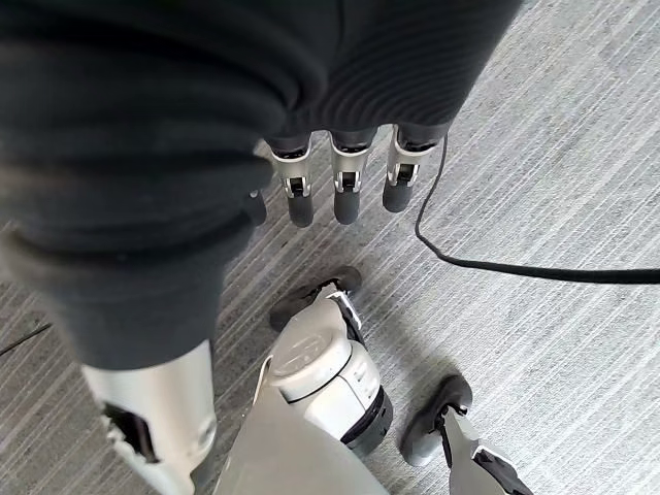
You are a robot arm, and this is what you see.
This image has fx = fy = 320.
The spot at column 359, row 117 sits 9.9 cm from the camera.
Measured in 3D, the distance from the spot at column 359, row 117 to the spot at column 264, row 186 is 4.2 cm.
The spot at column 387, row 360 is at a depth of 63.1 cm.
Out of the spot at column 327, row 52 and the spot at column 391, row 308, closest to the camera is the spot at column 327, row 52.
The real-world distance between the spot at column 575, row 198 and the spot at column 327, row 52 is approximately 71.4 cm.
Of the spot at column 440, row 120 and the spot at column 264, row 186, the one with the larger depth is the spot at column 440, row 120.
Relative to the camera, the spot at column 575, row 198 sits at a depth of 59.6 cm.
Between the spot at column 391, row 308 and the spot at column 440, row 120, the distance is 53.7 cm.
